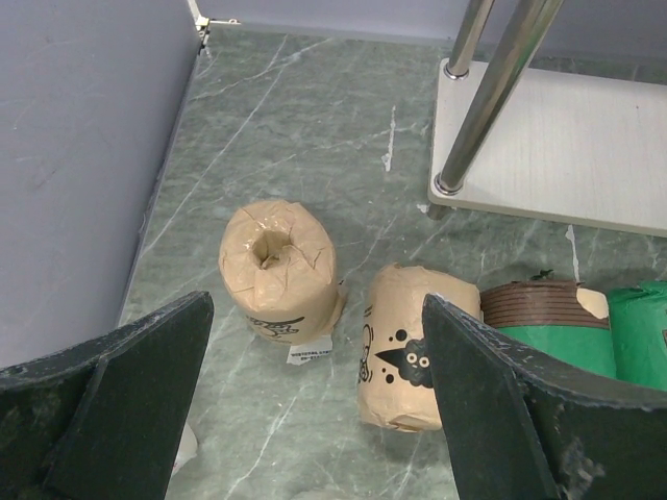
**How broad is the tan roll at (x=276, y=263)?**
~9.3 cm

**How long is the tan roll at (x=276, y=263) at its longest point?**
~14.6 cm

